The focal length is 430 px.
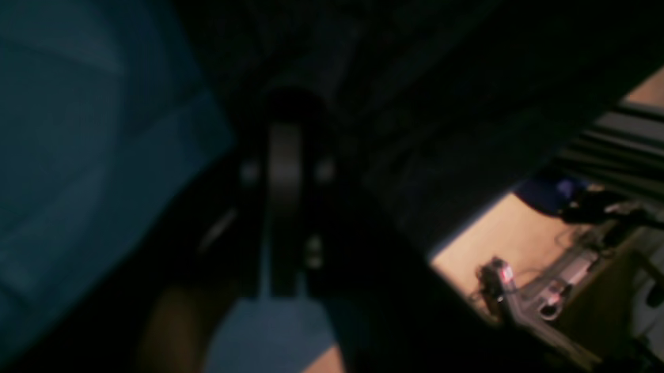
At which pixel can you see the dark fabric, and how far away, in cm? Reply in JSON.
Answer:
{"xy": [442, 10], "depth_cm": 20.3}

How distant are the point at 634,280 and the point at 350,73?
284.2 cm

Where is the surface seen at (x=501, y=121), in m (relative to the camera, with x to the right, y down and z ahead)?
(0.094, -0.037, 0.253)

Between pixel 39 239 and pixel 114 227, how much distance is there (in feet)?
0.090

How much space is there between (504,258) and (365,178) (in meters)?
1.682

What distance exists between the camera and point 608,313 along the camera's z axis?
2.478 metres

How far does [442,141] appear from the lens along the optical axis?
0.236 meters

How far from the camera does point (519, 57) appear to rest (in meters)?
0.239

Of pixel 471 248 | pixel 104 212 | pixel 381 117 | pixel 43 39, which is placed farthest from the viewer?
pixel 471 248

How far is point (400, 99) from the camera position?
0.692 feet

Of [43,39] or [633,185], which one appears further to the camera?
[633,185]

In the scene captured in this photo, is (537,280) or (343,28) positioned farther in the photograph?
(537,280)

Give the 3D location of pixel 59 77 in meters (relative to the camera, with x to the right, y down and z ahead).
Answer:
(-0.093, -0.037, 0.137)

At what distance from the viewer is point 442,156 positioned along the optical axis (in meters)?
0.241

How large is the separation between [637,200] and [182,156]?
42.5 cm

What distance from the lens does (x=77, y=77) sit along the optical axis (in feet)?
0.457

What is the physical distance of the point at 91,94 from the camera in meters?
0.144

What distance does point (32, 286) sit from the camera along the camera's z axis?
0.158m
